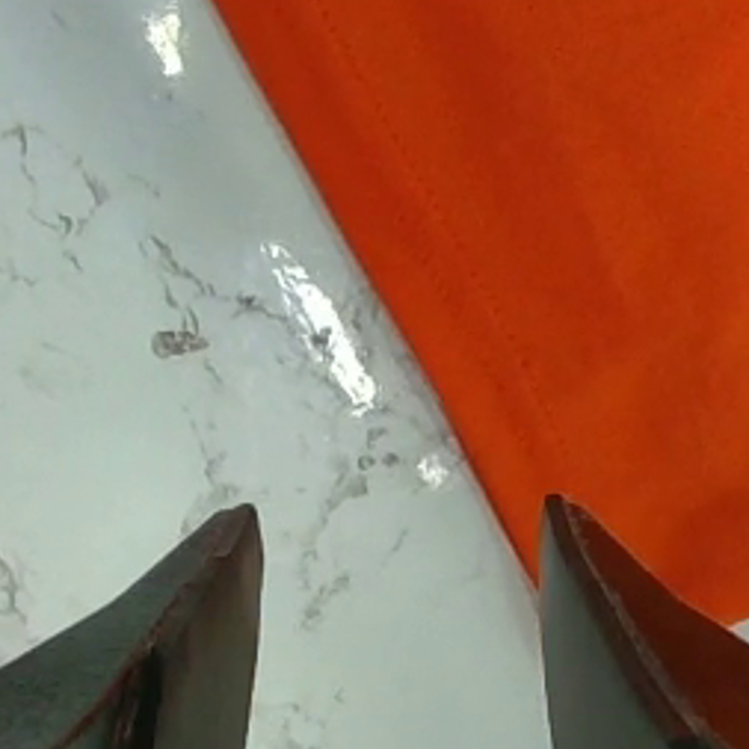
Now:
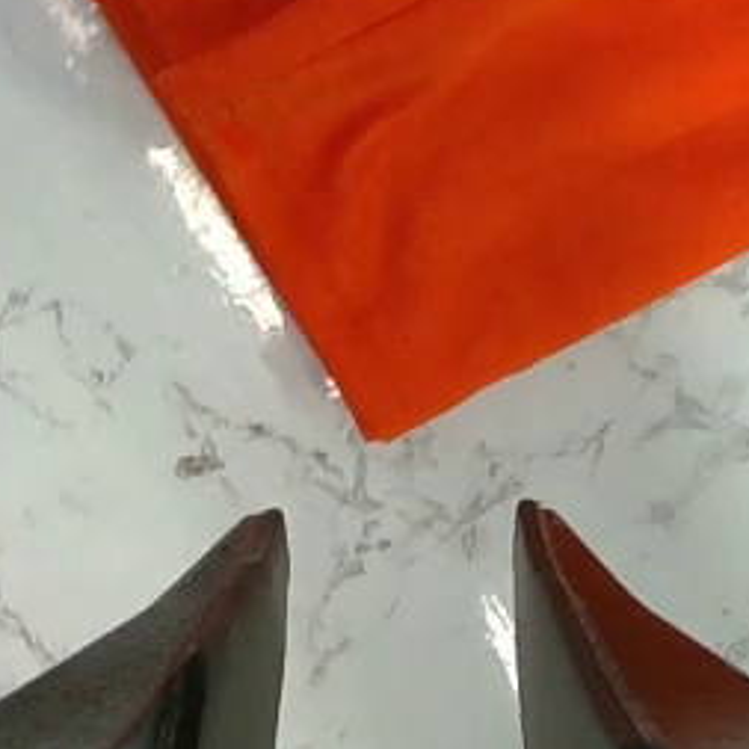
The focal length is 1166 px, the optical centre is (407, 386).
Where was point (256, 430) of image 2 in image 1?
[245, 303]
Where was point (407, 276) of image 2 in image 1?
[424, 119]
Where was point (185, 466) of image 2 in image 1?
[163, 342]
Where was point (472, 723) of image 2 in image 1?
[490, 694]
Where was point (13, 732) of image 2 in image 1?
on the gripper
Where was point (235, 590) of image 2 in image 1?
on the gripper
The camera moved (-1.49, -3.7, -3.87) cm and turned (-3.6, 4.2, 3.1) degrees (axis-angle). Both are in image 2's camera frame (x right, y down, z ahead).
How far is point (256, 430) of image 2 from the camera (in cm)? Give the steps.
Same point in image 1: (245, 303)
Lens distortion: small
Without the rotation = (245, 303) rotated by (3.6, -4.2, -3.1) degrees = (149, 239)
Disparity in y = 239 - 430 = -191 px
Pixels from centre = 239 - 386 = -147 px
Depth = (focal length * move down - pixels from centre * move ahead) / disparity = (1166 * (-3.7) - (-147) * (-3.87)) / (-191) = (-4314.2 - 568.89) / (-191) = -4883.09 / (-191) = 25.6 cm
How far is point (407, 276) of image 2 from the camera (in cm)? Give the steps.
Same point in image 1: (424, 119)
Lens distortion: small
Without the rotation = (424, 119) rotated by (3.6, -4.2, -3.1) degrees = (321, 42)
Disparity in y = 42 - 276 = -234 px
Pixels from centre = 42 - 386 = -344 px
Depth = (focal length * move down - pixels from centre * move ahead) / disparity = (1166 * (-3.7) - (-344) * (-3.87)) / (-234) = (-4314.2 - 1331.28) / (-234) = -5645.48 / (-234) = 24.1 cm
